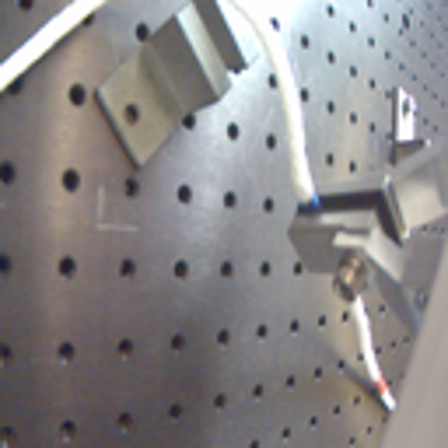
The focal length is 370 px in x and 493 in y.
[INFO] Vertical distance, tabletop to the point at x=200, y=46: 1.1 inches
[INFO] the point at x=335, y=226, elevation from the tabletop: 2.6 inches
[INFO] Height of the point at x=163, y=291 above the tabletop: 0.0 inches
